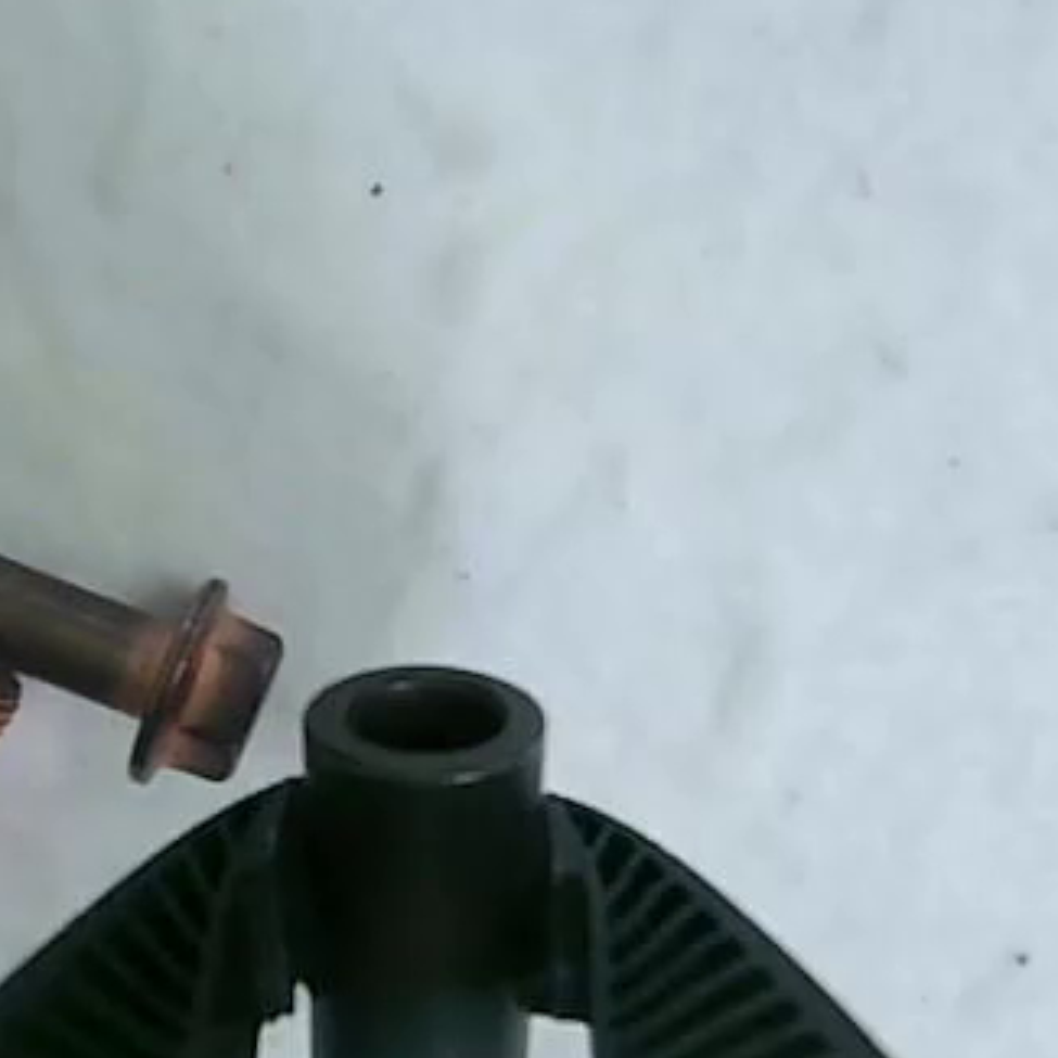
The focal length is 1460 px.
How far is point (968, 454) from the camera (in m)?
0.145
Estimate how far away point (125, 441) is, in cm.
14.1
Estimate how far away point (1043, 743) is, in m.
0.154
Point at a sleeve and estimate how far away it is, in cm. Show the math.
Position in the image: (424, 974)
Opposite edges: (283, 898), (556, 918)
Span in pixels = √((556 - 283)² + (918 - 898)²) = 274 px
Actual span ≈ 2.3 cm
Depth = focal length · actual span / span in pixels = 1460 · 2.3 / 274 = 12.3 cm
